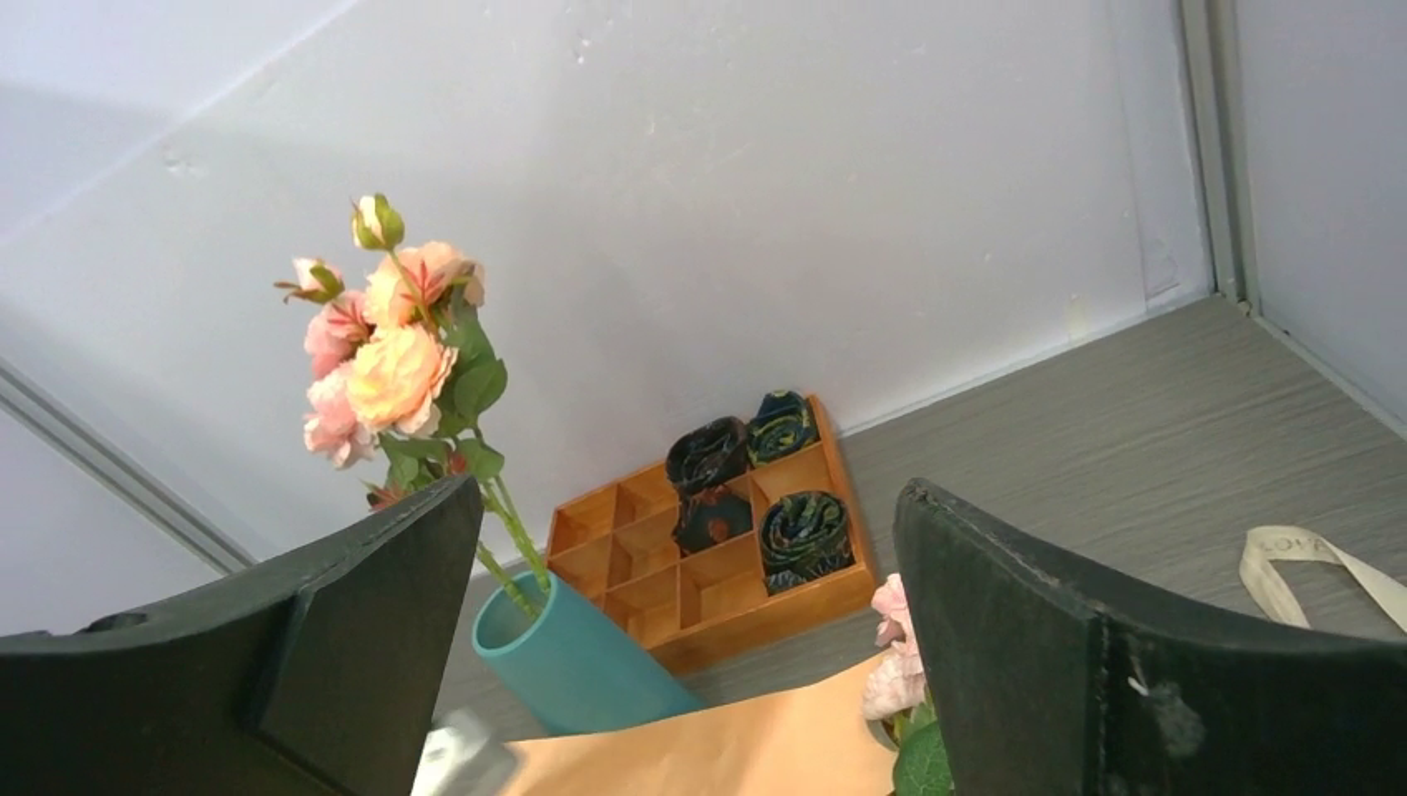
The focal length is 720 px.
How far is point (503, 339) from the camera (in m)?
0.759
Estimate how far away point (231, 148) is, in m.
0.655
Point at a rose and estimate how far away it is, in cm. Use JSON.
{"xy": [402, 364], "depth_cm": 40.2}
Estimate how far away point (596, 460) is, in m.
0.847
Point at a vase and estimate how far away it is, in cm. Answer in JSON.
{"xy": [573, 667], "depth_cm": 47.0}
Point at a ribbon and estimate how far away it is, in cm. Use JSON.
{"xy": [808, 551], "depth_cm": 59.7}
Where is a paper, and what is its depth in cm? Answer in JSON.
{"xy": [783, 742], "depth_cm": 54.8}
